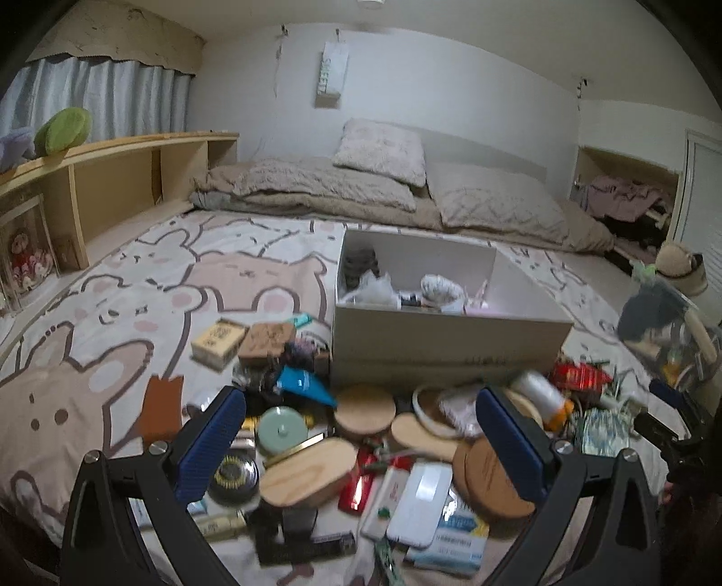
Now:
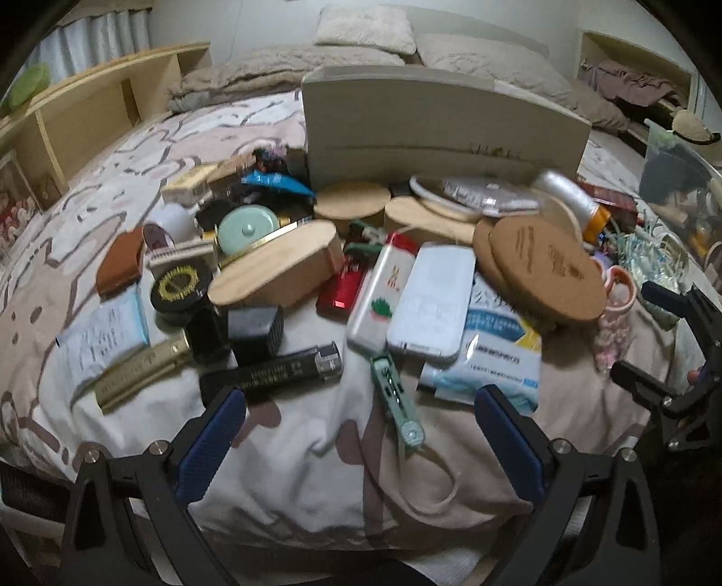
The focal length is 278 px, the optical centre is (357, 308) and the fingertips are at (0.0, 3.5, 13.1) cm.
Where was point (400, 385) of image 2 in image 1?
[393, 560]
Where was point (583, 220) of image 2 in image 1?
[548, 415]
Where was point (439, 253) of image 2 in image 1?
[426, 472]
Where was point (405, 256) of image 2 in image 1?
[403, 474]
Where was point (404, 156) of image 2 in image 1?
[411, 368]
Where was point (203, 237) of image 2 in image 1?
[243, 425]
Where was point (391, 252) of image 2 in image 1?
[393, 473]
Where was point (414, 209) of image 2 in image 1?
[413, 429]
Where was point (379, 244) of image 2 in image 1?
[385, 463]
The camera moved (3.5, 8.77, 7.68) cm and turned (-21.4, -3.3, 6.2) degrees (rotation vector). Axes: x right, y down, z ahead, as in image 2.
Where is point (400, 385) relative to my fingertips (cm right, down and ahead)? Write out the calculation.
Match in image 1: (393, 560)
Lens distortion: too large to triangulate
Depth by eye ~ 12.6 cm
Right of the camera = (x - centre x) * depth / focal length = (400 - 357) * 12.6 / 278 = 1.9 cm
Down from the camera = (y - centre y) * depth / focal length = (385 - 308) * 12.6 / 278 = 3.5 cm
From the fingertips = (right, down, depth) - fingertips = (1.9, 3.5, 12.6) - (0.0, 3.5, 13.1) = (1.9, 0.0, -0.5) cm
Is that point where the fingertips would close? maybe
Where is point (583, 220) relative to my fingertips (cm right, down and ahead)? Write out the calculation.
Match in image 1: (548, 415)
Lens distortion: too large to triangulate
Depth by eye ~ 19.0 cm
Right of the camera ~ 21.7 cm
Down from the camera ~ -8.5 cm
From the fingertips = (right, down, depth) - fingertips = (21.7, -8.5, 19.0) - (0.0, 3.5, 13.1) = (21.7, -12.0, 5.9) cm
Is that point where the fingertips would close? no
